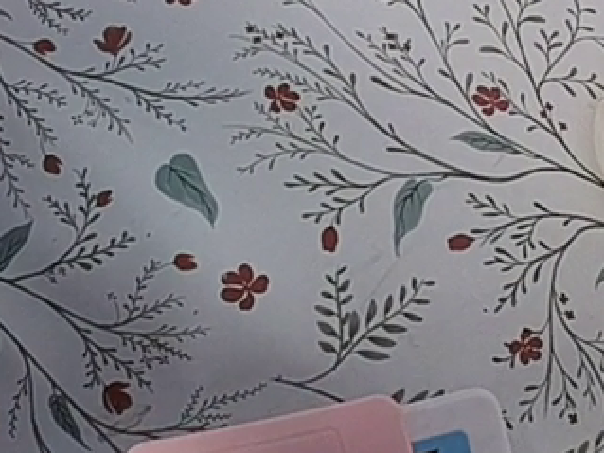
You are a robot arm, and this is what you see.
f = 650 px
**Question:** Tell me the distance from the camera to pixel (235, 46). (Unit: centimetres)
**Answer:** 27.0 cm

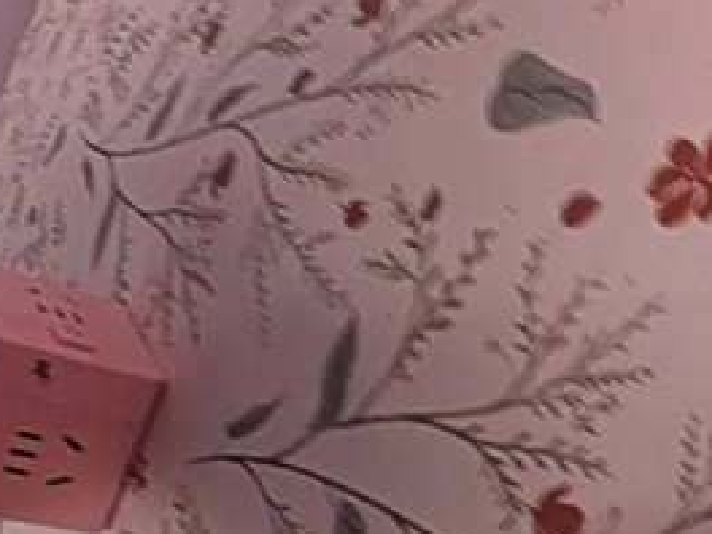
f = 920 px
**Question:** Tell me the distance from the camera to pixel (311, 47). (Unit: centimetres)
**Answer:** 26.2 cm

